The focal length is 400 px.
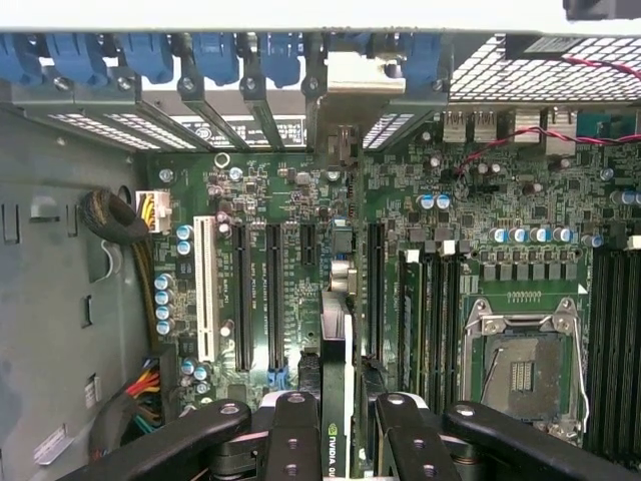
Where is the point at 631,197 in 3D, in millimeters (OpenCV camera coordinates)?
(192, -29, 240)

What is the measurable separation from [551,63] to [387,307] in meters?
0.15

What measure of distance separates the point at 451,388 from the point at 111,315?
8.11 inches

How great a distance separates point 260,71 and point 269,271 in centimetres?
14.2

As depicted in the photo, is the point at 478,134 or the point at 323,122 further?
the point at 478,134

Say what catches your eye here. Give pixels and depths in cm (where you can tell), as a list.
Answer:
- green motherboard [301,200]: 24.1 cm
- gpu [338,336]
- empty processor socket [521,372]: 25.2 cm

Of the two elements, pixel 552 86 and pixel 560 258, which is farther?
pixel 560 258

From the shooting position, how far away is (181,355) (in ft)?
0.80

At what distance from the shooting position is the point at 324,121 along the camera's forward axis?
162 mm

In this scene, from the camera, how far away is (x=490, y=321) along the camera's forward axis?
0.25 metres

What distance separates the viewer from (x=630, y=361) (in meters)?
0.25

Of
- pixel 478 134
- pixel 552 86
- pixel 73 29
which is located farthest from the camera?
pixel 478 134

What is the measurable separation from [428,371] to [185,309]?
0.16 metres

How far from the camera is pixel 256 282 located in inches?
9.60

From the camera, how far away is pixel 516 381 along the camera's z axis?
0.25 meters

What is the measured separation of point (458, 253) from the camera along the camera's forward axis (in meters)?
0.23

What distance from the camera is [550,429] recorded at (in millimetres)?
252

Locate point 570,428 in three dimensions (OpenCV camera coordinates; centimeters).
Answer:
(16.3, 11.9, 25.4)
